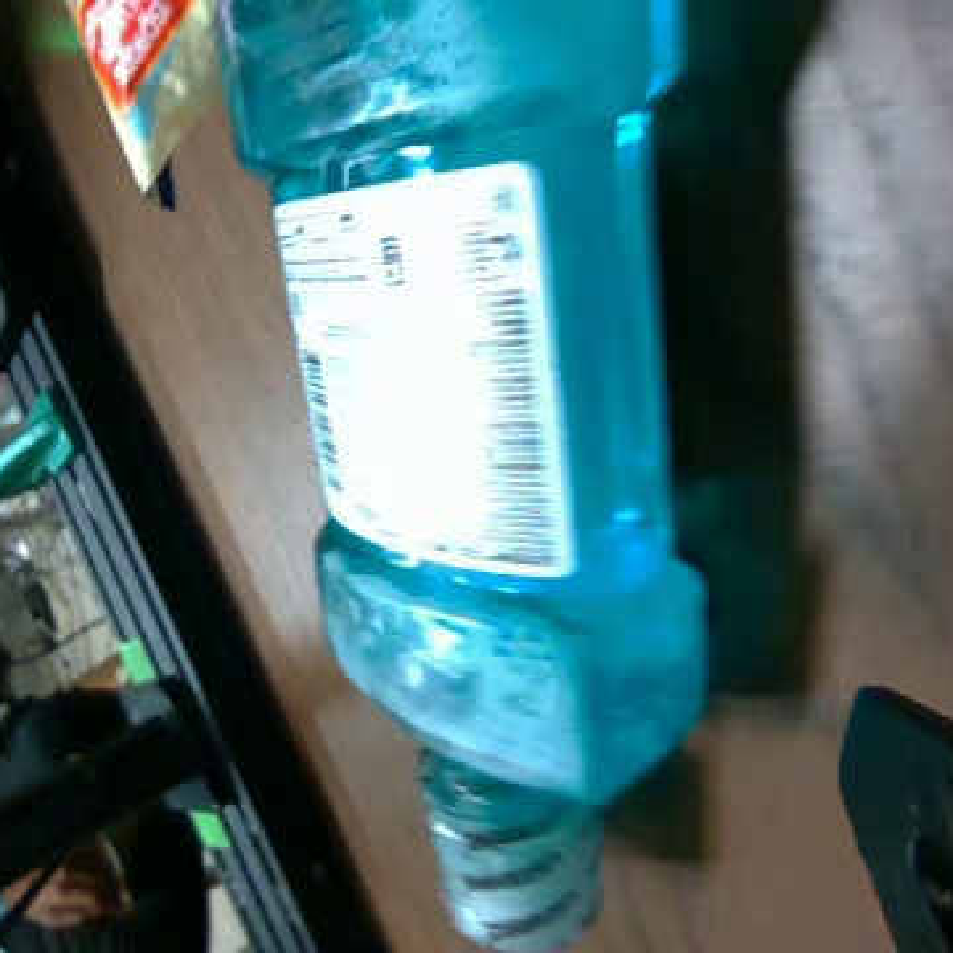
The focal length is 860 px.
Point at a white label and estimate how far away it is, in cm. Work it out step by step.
Position in the image: (411, 255)
Endpoints: (404, 180), (445, 562)
Span in pixels = √((445 − 404)² + (562 − 180)²) = 384 px
Actual span ≈ 5.5 cm
Depth = focal length × actual span / span in pixels = 860 × 5.5 / 384 = 12.3 cm
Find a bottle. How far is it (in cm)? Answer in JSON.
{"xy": [440, 117], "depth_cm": 10.6}
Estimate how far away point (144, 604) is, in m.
0.281
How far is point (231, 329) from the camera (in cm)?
22.5
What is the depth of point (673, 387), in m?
0.133
